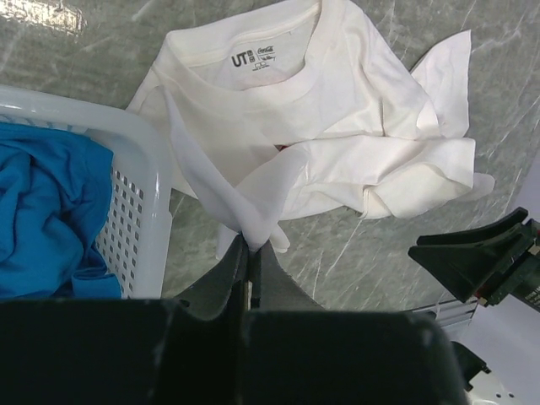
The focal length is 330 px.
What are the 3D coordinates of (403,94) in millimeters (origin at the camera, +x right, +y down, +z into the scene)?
(157, -127, 381)

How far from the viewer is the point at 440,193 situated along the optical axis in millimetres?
425

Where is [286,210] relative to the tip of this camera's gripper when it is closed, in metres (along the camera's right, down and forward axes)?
(0.026, -0.011, 0.233)

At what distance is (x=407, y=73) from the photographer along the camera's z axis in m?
0.395

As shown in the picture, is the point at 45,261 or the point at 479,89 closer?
the point at 45,261

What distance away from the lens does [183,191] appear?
12.81 inches

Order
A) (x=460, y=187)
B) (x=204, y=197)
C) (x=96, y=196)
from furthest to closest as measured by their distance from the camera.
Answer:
(x=460, y=187), (x=96, y=196), (x=204, y=197)

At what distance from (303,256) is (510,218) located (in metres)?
0.244

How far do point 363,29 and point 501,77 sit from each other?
1.050ft

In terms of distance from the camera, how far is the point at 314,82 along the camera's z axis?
0.350 m

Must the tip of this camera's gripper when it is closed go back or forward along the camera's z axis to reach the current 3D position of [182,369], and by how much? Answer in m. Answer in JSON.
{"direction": "back", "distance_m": 0.105}

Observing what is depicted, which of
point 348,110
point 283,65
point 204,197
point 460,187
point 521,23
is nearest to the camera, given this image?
point 204,197

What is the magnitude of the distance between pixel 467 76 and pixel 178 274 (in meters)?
0.491

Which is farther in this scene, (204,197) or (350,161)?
(350,161)

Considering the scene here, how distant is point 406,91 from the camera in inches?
15.10

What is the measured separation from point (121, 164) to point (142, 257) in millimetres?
69

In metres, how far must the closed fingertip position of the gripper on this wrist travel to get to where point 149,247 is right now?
0.107

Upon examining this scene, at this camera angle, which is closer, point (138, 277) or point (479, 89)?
point (138, 277)

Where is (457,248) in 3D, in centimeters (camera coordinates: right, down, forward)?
(20.7, 4.8, 35.8)

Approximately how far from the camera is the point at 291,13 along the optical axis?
1.048 ft

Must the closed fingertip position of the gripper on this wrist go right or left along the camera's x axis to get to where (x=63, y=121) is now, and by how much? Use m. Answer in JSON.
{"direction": "left", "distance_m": 0.104}

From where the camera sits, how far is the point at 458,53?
0.453 m

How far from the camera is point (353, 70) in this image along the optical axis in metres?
0.371

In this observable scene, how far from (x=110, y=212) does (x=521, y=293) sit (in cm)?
40.1

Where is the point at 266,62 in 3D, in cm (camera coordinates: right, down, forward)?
(-0.3, -14.1, 32.5)

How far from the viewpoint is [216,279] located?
94mm

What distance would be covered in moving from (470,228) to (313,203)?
0.434m
